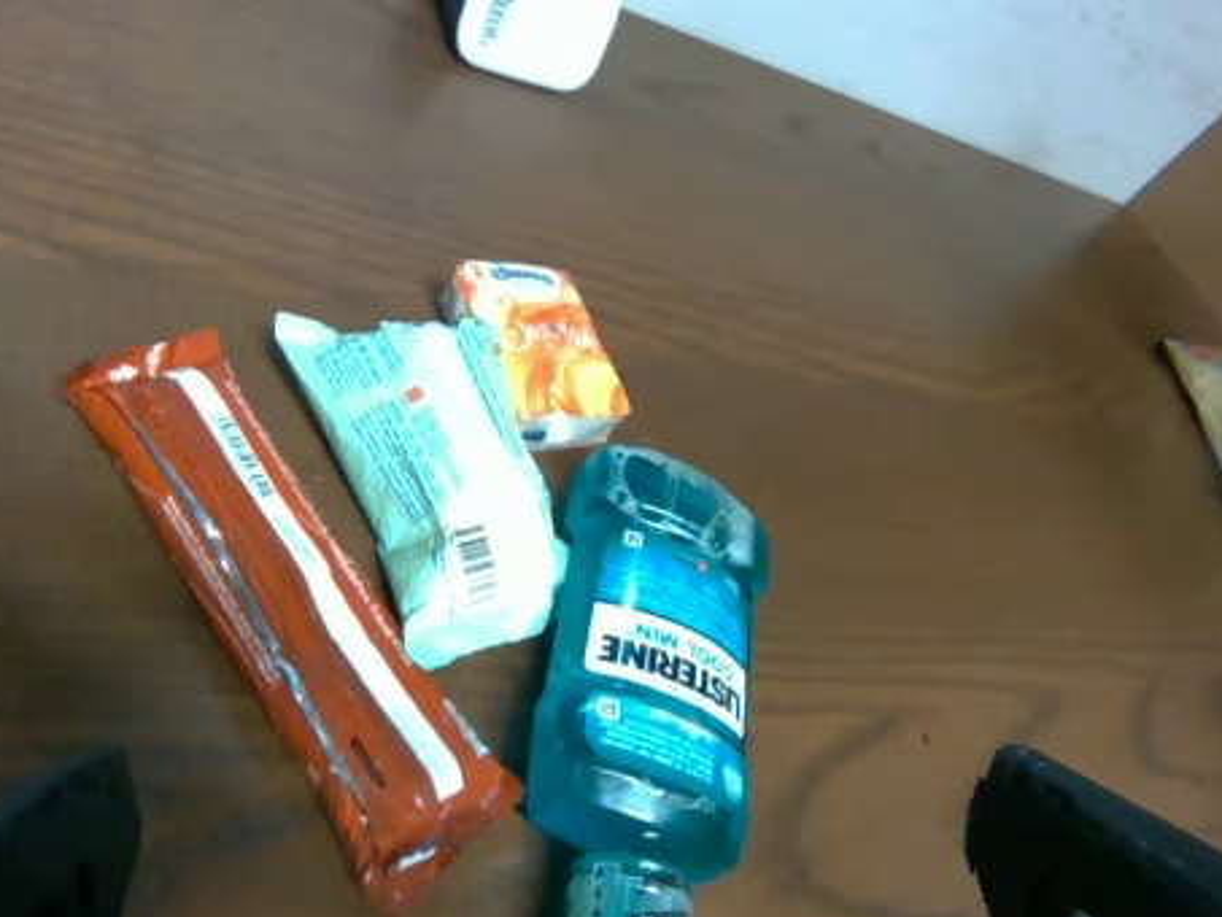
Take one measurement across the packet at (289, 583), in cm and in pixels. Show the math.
Real size: about 17.4 cm
Endpoints: (147, 347), (453, 855)
Apparent size = sqrt((453 - 147)^2 + (855 - 347)^2) = 593 px
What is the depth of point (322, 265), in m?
0.34
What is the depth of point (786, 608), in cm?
34.8
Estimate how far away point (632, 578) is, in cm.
26.8
